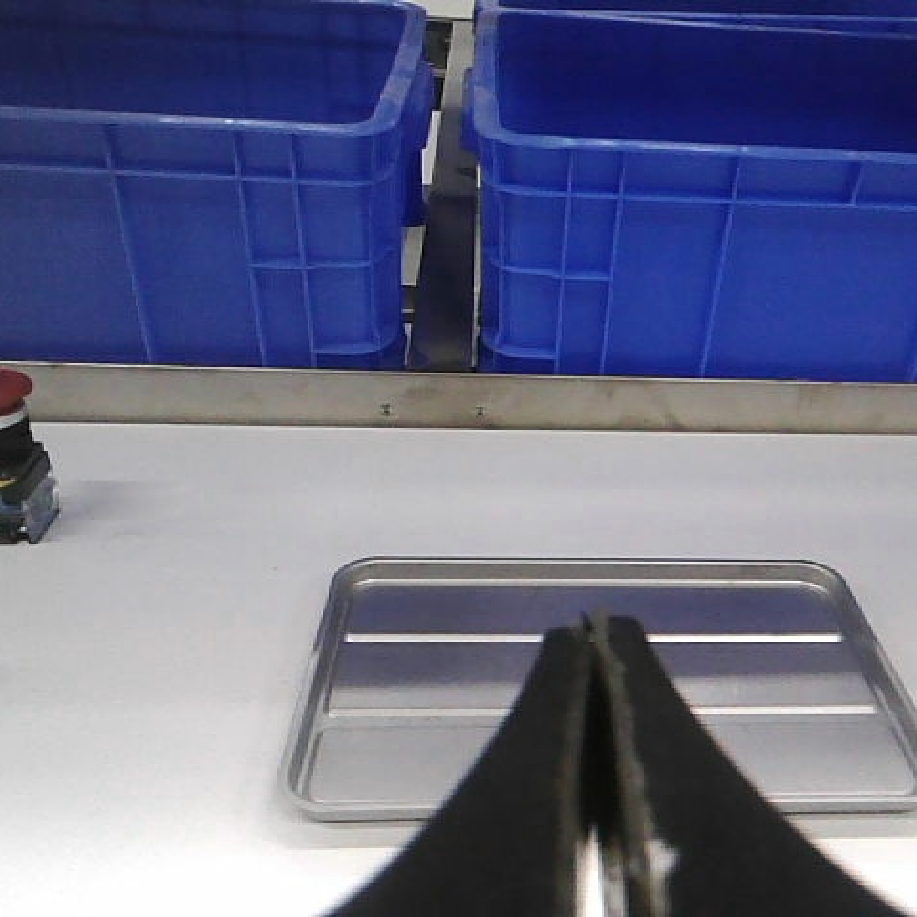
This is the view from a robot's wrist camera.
approach-axis distance from the jaw tips to the grey metal tray @ 423,654: 23.6 cm.
left or right from the fingertips to the grey metal tray @ 423,654: Left.
